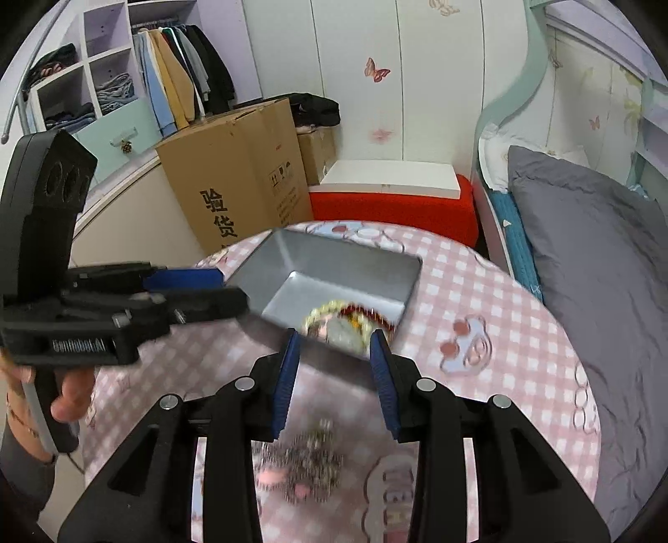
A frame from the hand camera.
Report the depth value at the silver tin box at column 334, row 259. (in m) Tell me briefly. 0.240 m.
whats closer to the camera point column 187, row 356 or point column 132, row 342
Answer in a sentence. Point column 132, row 342 is nearer the lens.
Along the viewing direction, how far away is the pale jade pendant at column 342, row 336 (m)? Tell me briefly. Estimated at 0.206 m.
Quick one: depth of point column 150, row 307 (m)? Answer in a sentence. That's 0.089 m.
From the camera, how far is point column 292, row 460 (m)? Answer in a sentence. That's 0.154 m.
What's the z-distance of point column 410, row 112 from the camera (m)? Answer in a sentence. Its depth is about 1.040 m.
How far is point column 413, row 224 from me, looking through this camera (m)? Tell me briefly. About 1.089 m.
